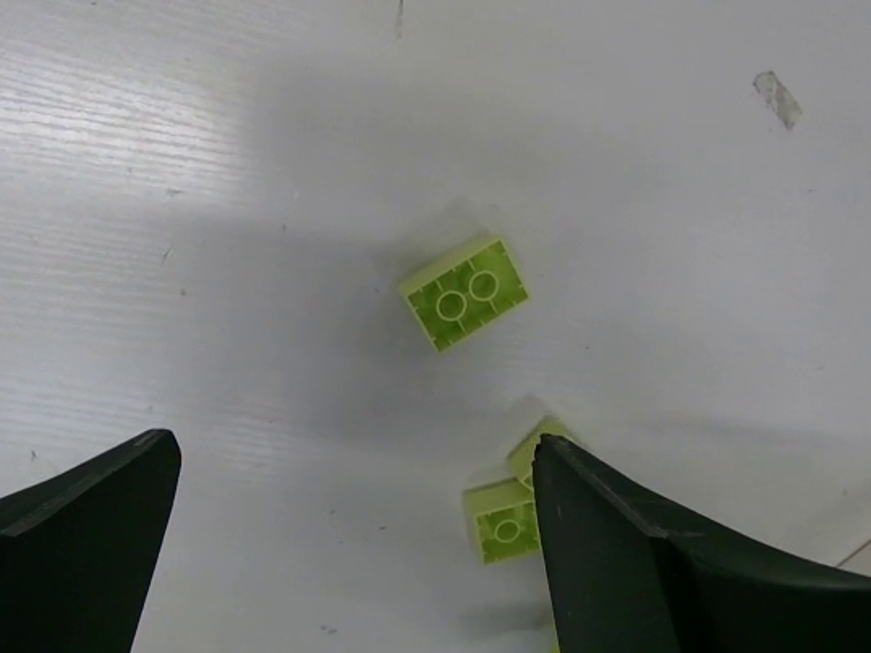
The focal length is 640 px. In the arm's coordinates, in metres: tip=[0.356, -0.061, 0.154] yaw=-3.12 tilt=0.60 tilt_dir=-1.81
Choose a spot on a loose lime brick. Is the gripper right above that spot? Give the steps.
Loose lime brick: pixel (467, 295)
Where the gripper would land: (304, 321)
Offset right in the image ≈ 0.067 m
Offset up in the image ≈ 0.014 m
Image right, in the arm's axes = (cos(yaw), sin(yaw)) = (cos(-3.12), sin(-3.12)) = (-1.000, -0.022)
Image up, in the arm's axes = (-sin(yaw), cos(yaw)) = (0.022, -1.000)
Move = offset right × image right + offset up × image up = 0.067 × (-1.000, -0.022) + 0.014 × (0.022, -1.000) = (-0.067, -0.015) m
Target = tip + move = (0.356, -0.061) + (-0.067, -0.015) = (0.289, -0.076) m
Distance to move = √((-0.067)² + (-0.015)²) = 0.069 m
Lined up (within 0.02 m)? 0.069 ≥ 0.02, so no
